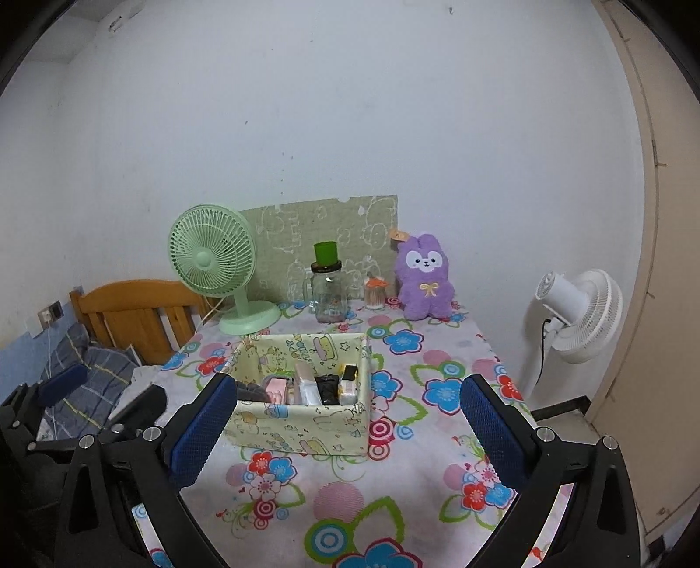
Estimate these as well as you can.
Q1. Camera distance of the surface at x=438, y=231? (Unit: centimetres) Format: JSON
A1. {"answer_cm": 68.2}

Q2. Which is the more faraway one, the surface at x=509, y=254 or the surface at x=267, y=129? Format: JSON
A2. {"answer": "surface at x=509, y=254"}

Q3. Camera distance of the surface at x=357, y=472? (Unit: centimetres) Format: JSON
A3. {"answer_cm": 27.9}

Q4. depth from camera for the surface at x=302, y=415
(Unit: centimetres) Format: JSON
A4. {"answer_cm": 26.8}

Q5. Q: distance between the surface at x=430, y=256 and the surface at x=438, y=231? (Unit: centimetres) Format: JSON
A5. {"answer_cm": 10.3}

